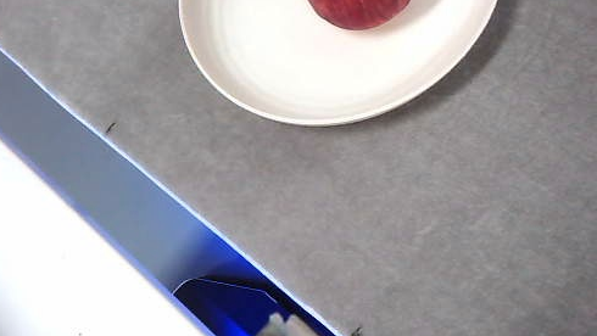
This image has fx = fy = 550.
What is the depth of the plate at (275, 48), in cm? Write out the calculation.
Physical size ≈ 18.5 cm
Edges: (183, 32), (481, 32)
Size in the image = 481 − 183 = 298 px
Distance from the camera = focal length × physical size ÷ size in the image = 550 × 18.5 ÷ 298 = 34.1 cm
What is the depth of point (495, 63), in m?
0.33
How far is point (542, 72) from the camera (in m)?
0.32
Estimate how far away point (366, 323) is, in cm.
31.1
